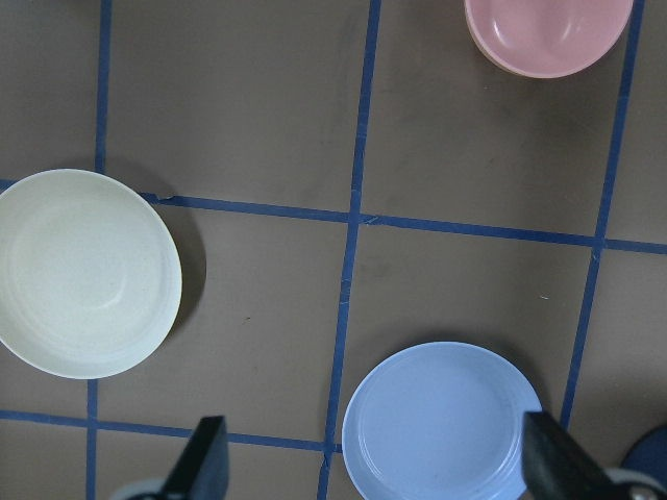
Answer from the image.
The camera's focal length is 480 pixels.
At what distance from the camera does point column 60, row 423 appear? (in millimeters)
504 millimeters

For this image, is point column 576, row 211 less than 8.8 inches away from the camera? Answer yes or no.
no

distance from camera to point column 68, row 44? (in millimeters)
449 millimeters

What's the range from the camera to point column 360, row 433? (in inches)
19.4 inches

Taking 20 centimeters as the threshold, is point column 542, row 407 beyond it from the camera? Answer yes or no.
yes

